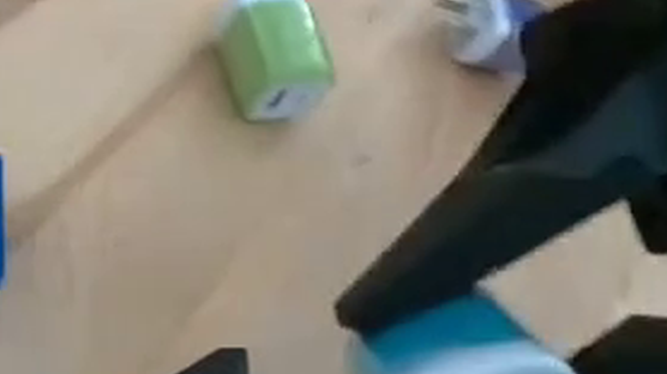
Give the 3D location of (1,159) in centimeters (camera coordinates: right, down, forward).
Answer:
(-8.1, -0.6, 19.3)

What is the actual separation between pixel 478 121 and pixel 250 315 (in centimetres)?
14.8

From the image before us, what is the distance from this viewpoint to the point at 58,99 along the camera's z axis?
0.750ft

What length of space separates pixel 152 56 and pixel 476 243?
0.166m

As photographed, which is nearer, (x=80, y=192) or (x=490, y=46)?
(x=80, y=192)

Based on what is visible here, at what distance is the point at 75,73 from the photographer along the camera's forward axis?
0.236m

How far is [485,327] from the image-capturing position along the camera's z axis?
0.351 ft

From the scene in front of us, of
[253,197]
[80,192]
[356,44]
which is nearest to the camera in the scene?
[80,192]

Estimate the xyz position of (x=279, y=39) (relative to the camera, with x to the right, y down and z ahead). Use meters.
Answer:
(-0.017, -0.045, 0.247)

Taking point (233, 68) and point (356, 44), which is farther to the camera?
point (356, 44)

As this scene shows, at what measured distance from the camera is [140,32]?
256 mm

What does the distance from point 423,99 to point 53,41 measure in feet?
0.473

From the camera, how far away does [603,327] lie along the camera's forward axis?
0.311m

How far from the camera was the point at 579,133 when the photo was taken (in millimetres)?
119

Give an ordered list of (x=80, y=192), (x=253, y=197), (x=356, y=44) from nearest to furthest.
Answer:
(x=80, y=192) → (x=253, y=197) → (x=356, y=44)

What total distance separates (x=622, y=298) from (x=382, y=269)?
23.6 centimetres

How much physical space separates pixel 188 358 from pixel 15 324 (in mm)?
46

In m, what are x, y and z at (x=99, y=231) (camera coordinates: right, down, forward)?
(-0.065, 0.013, 0.216)

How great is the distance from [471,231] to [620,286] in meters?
0.239

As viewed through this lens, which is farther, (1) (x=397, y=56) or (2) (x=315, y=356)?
(1) (x=397, y=56)

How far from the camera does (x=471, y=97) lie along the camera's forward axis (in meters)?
0.334

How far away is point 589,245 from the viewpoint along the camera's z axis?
0.332 meters

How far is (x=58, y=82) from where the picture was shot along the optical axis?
23.1cm
